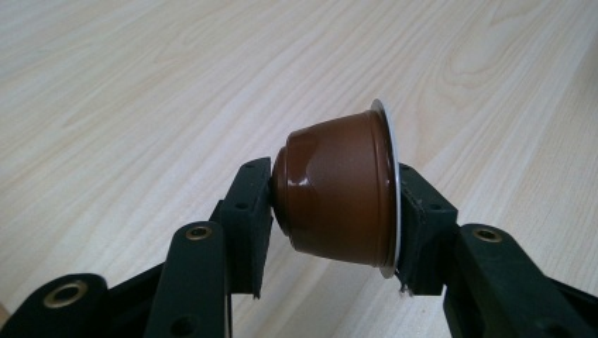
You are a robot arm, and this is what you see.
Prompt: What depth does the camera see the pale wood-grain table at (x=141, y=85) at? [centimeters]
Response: 21.1 centimeters.

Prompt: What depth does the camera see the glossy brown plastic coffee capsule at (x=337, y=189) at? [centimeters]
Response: 8.4 centimeters.

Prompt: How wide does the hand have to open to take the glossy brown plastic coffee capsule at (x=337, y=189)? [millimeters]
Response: 36 millimeters.

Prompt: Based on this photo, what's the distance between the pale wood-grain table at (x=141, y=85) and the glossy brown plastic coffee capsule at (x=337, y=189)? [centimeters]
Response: 18.6 centimeters.

